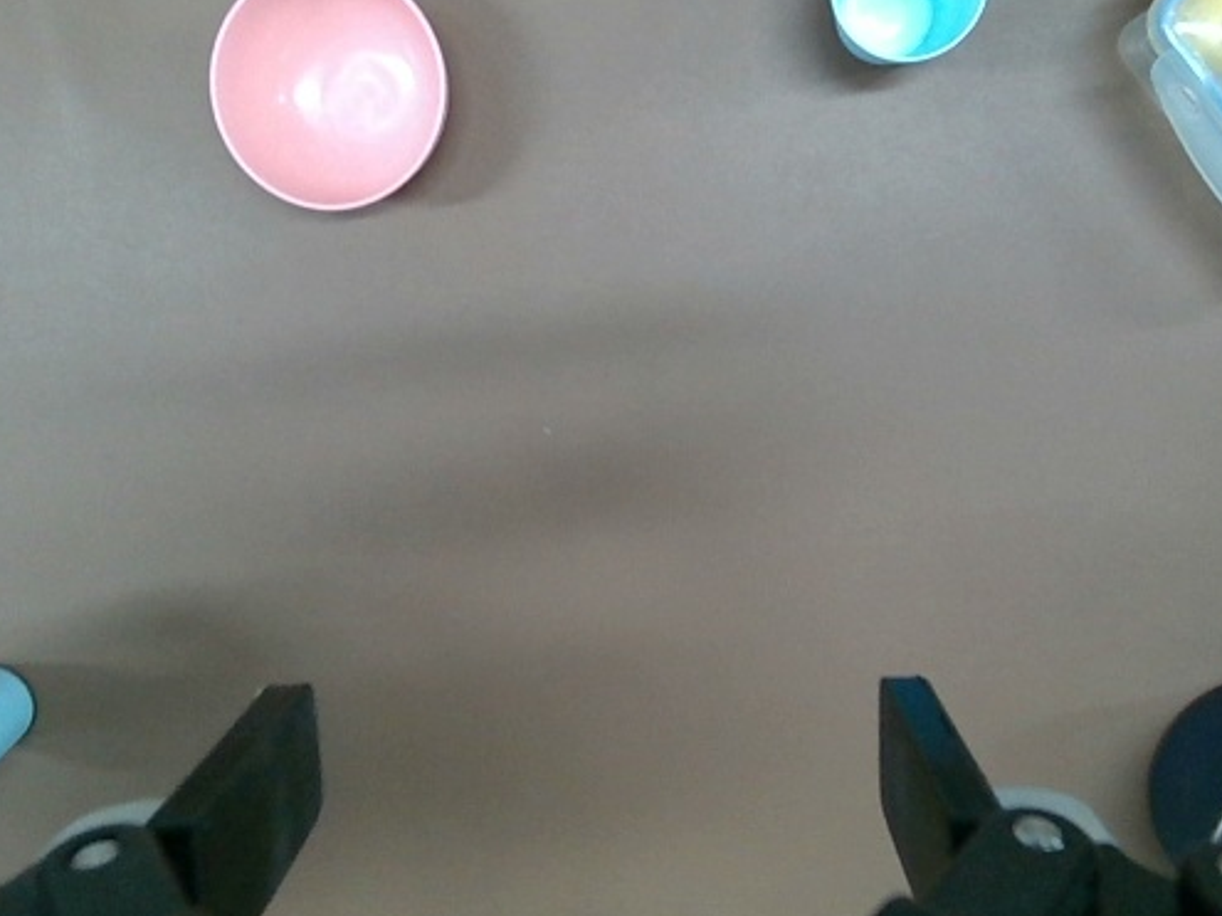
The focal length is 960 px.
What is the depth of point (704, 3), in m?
0.551
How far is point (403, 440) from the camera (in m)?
0.606
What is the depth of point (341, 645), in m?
0.631
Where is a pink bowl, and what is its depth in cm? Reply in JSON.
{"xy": [327, 67], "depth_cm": 56.2}
